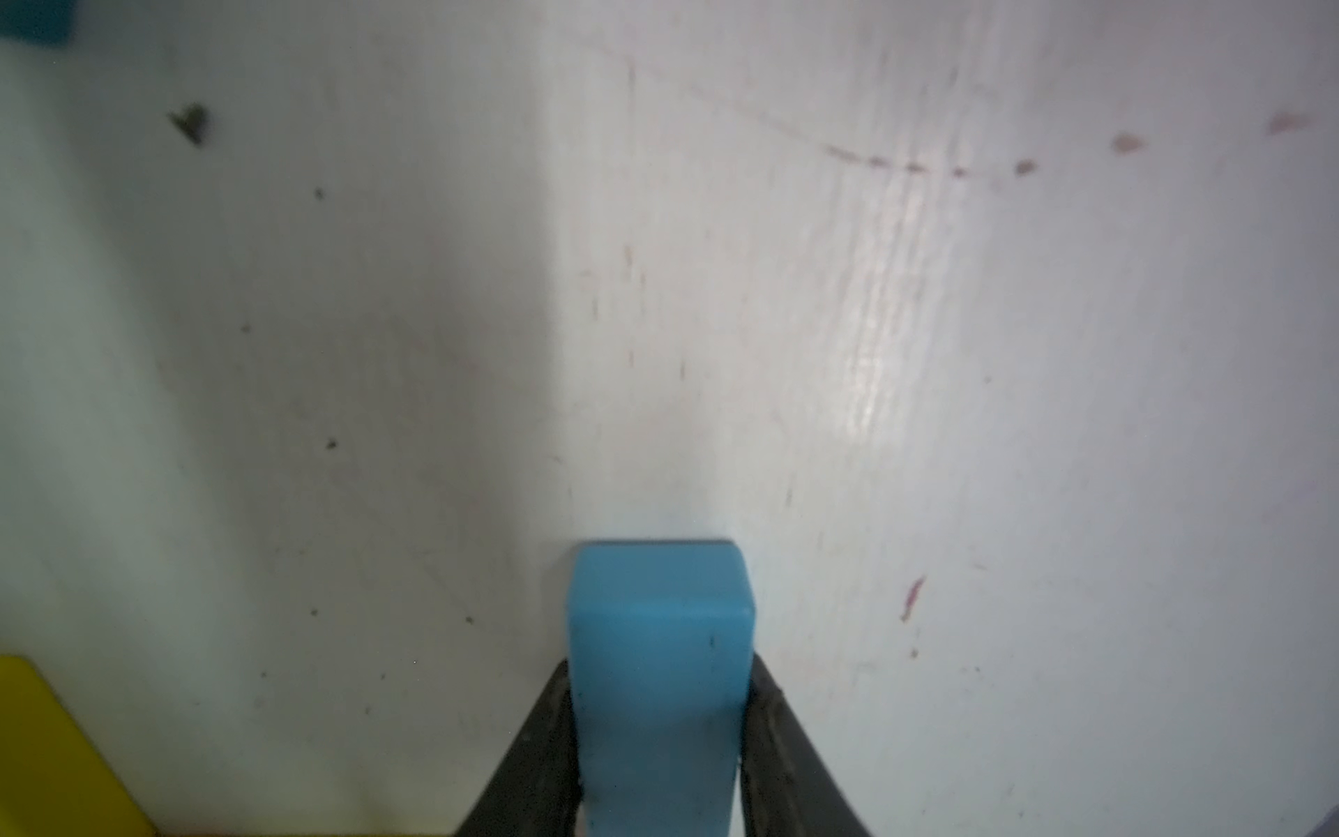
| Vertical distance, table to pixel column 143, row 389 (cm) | 0 |
